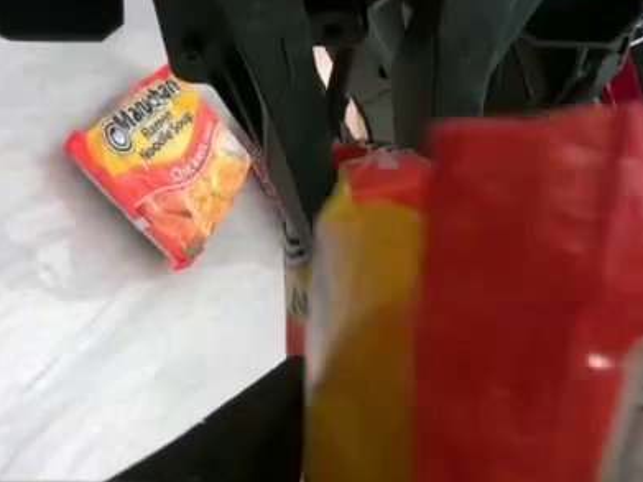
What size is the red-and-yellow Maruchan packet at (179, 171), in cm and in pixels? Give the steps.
Real size ≈ 10.4 cm
Edge pixels: (118, 107), (223, 218)
Apparent size = √((223 − 118)² + (218 − 107)²) = 153 px
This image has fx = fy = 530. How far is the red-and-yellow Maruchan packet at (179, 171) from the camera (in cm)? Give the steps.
Depth = focal length × real size ÷ apparent size = 530 × 10.4 ÷ 153 = 36.0 cm
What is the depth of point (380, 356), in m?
0.07
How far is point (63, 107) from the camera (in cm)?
34.8
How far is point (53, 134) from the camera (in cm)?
33.7
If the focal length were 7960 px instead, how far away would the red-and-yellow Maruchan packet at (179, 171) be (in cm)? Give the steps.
Depth = focal length × real size ÷ apparent size = 7960 × 10.4 ÷ 153 = 541.1 cm
